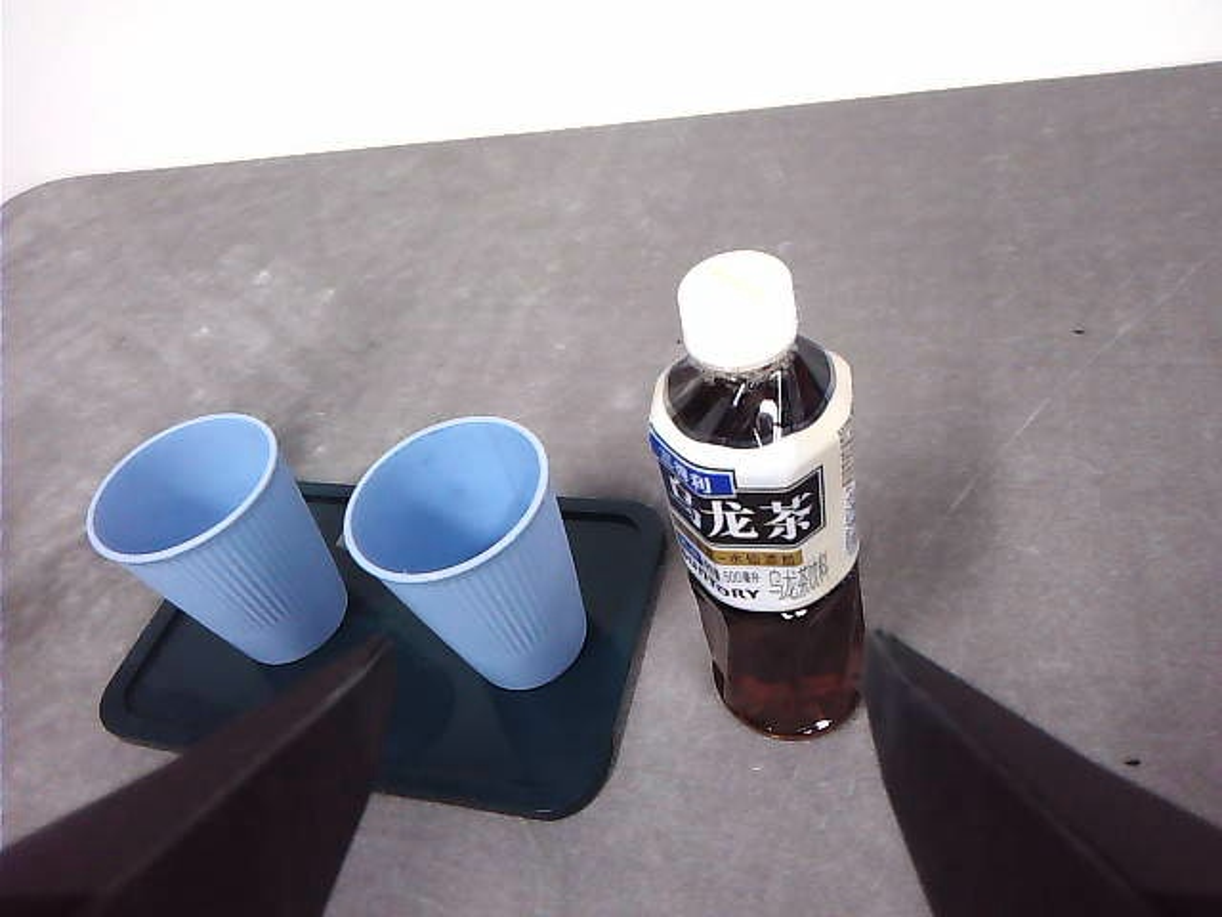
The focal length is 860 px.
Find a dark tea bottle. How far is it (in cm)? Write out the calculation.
Location: (758, 501)
Endpoints: (668, 499), (855, 490)
Size in pixels = √((855 - 668)² + (499 - 490)²) = 187 px
True size ≈ 5.6 cm
Distance from the camera = focal length · true size / size in pixels = 860 · 5.6 / 187 = 25.8 cm
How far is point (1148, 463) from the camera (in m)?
0.404
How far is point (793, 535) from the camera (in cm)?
25.3
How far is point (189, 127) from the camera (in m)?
0.816
